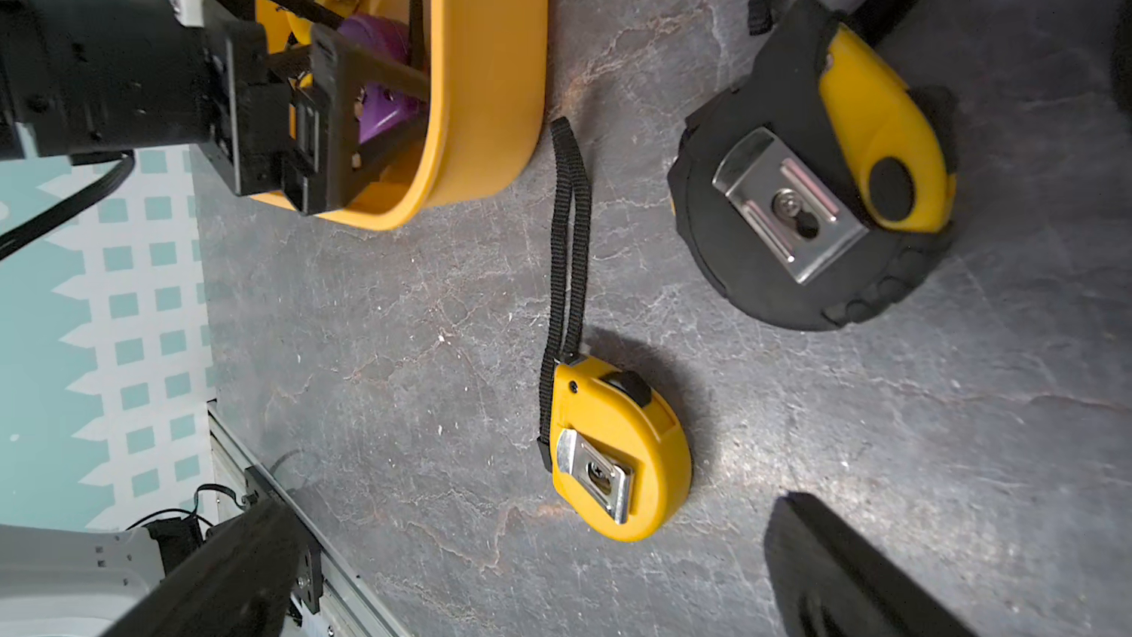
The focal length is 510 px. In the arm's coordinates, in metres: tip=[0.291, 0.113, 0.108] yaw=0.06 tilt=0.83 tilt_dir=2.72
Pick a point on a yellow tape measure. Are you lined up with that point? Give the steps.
Yellow tape measure: at (610, 438)
Going straight down, the gripper lands at: (752, 391)
Error right in the picture ≈ -0.039 m
Error up in the picture ≈ -0.021 m
Picture right, in the arm's axes = (cos(yaw), sin(yaw)) = (cos(0.06), sin(0.06)) = (0.998, 0.060)
Picture up, in the arm's axes = (-sin(yaw), cos(yaw)) = (-0.060, 0.998)
Move = error right * picture right + error up * picture up = -0.039 * (0.998, 0.060) + (-0.021) * (-0.060, 0.998) = (-0.038, -0.023) m
New position = tip + move = (0.291, 0.113) + (-0.038, -0.023) = (0.253, 0.090) m
Length of the move = sqrt((-0.038)^2 + (-0.023)^2) = 0.044 m
Lined up (within 0.02 m)? 0.044 >= 0.02, so no
